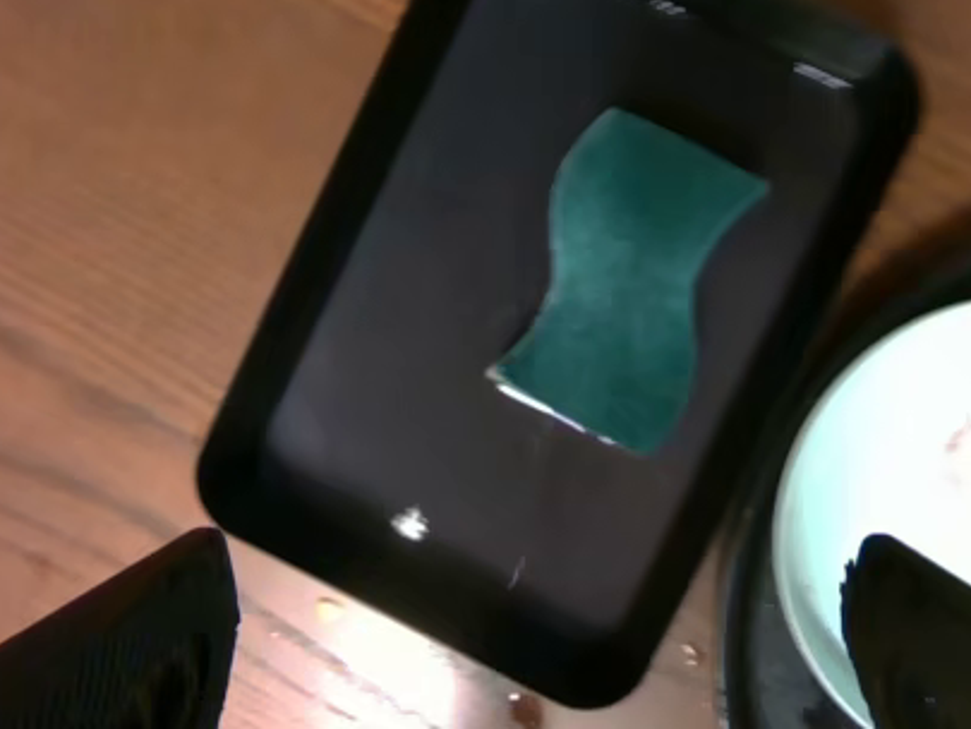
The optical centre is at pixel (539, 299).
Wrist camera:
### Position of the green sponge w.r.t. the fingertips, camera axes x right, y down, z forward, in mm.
(41, -71, 196)

